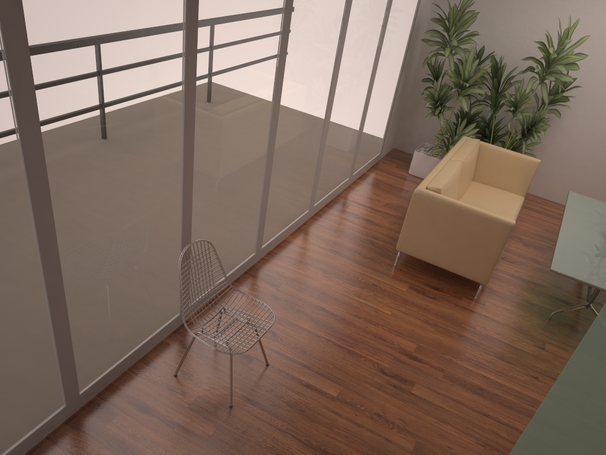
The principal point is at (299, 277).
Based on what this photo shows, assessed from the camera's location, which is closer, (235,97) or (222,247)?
(235,97)

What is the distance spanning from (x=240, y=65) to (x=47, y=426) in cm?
239

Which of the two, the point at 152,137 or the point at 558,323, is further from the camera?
the point at 558,323

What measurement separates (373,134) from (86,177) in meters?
4.42

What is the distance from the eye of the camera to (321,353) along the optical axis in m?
3.83

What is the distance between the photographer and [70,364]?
2874 millimetres

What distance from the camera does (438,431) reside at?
3.41 metres

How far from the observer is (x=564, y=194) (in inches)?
260

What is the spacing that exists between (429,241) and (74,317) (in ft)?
10.0

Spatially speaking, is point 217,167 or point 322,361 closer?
point 217,167

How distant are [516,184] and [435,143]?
1.27 meters

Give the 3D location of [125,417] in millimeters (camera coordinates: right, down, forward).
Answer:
(-1040, 836, 3131)

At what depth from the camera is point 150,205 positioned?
9.73ft

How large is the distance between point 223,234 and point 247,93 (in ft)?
3.34

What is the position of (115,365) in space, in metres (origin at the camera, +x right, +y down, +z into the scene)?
(-1.15, 0.55, 3.28)

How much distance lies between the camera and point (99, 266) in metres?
2.78

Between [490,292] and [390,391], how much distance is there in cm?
176

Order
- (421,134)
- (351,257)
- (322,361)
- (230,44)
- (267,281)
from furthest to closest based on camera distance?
(421,134)
(351,257)
(267,281)
(322,361)
(230,44)

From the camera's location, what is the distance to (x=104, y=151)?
2486 millimetres

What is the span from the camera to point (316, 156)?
16.1 feet

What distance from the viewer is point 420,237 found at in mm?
4659

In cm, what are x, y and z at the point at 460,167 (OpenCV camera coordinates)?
(153, -105, 495)

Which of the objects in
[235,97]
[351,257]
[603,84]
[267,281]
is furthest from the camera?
[603,84]
